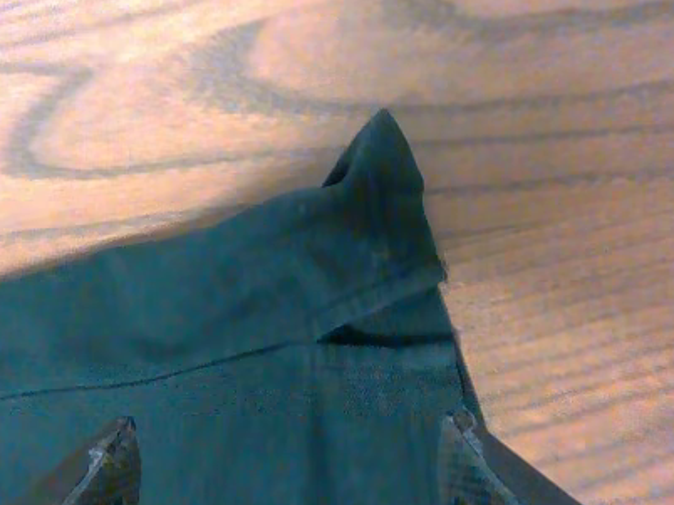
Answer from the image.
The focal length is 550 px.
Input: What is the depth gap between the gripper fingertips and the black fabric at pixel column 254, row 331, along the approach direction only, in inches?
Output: 3.7 in
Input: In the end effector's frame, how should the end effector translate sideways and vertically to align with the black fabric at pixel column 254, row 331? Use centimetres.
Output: left by 1.2 cm / down by 3.3 cm
